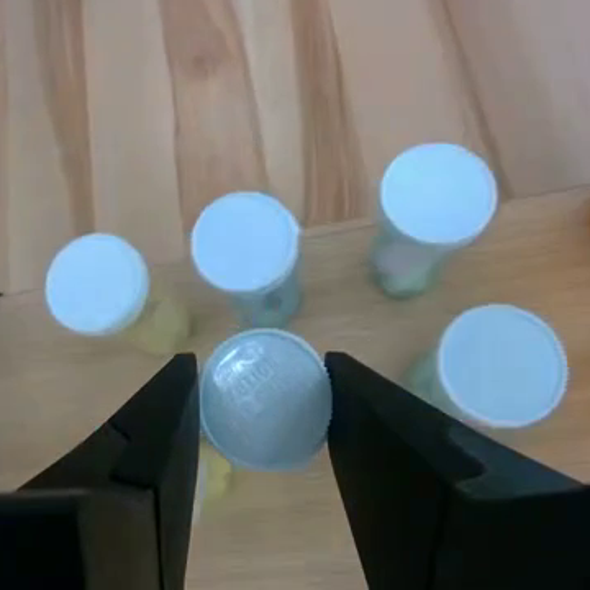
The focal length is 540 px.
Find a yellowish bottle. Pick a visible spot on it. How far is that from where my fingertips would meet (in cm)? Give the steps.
Where the fingertips would meet: pixel (273, 383), depth ~ 10.9 cm
Yellowish bottle: pixel (107, 304), depth ~ 13.3 cm
Ahead = object depth - fingertip depth = 13.3 - 10.9 = 2.4 cm
Right of the fingertips ~ -3.9 cm
Down from the fingertips ~ -1.6 cm
Total distance = sqrt(ahead**2 + right**2 + down**2) = sqrt(2.4**2 + (-3.9)**2 + (-1.6)**2) = 4.9 cm
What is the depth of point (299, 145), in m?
0.252
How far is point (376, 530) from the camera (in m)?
0.081
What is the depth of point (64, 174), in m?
0.271
